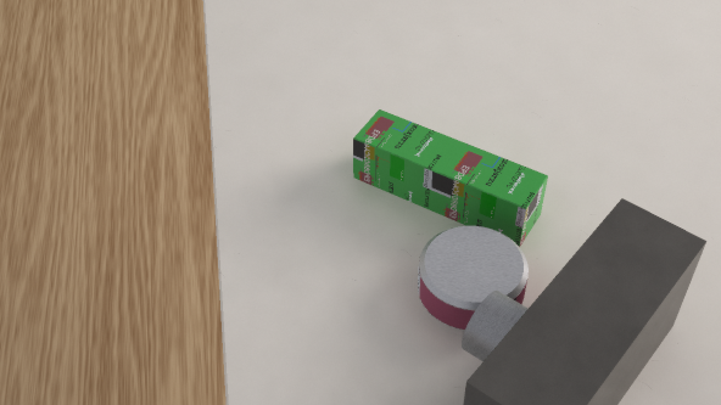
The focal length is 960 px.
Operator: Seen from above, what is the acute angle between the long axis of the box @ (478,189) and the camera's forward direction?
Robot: 59°
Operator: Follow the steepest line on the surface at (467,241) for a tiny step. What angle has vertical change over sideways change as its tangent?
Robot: 0°
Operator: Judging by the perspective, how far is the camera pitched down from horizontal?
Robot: 47°
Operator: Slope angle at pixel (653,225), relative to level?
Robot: 0°
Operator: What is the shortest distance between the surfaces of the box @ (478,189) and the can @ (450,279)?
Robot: 0.7 inches
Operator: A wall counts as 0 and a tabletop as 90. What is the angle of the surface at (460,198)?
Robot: 0°
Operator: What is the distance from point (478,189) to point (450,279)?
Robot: 3.5 inches
